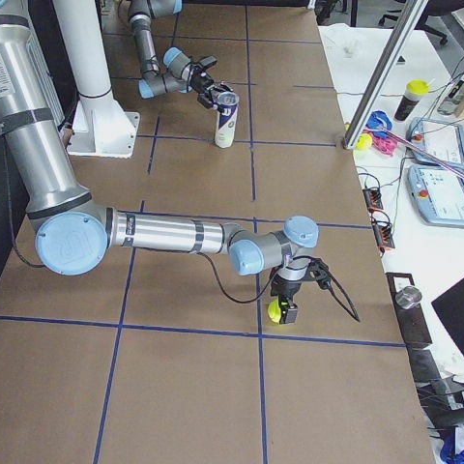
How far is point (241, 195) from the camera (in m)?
1.303
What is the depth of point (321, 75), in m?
1.744
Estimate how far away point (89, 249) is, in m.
0.624
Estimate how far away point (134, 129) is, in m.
1.464
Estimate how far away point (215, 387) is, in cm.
92.9
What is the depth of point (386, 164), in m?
1.532
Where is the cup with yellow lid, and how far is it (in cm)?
(415, 89), 156.4 cm
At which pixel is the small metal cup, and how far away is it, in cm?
(409, 297), 108.4 cm
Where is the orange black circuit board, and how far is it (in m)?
(372, 195), 1.380 m
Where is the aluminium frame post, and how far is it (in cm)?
(408, 15), 102.1 cm
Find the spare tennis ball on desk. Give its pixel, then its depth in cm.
(363, 141), 154.4 cm
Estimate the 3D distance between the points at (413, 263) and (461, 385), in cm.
40.3
